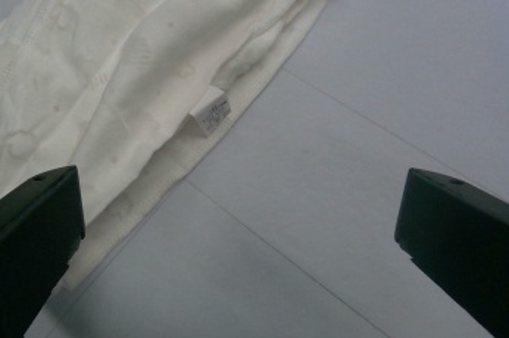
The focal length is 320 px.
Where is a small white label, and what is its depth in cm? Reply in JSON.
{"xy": [212, 109], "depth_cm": 16.1}
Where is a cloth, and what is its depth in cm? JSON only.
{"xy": [77, 85], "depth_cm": 15.2}
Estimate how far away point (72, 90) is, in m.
0.152
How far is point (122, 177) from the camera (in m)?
0.138
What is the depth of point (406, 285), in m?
0.147
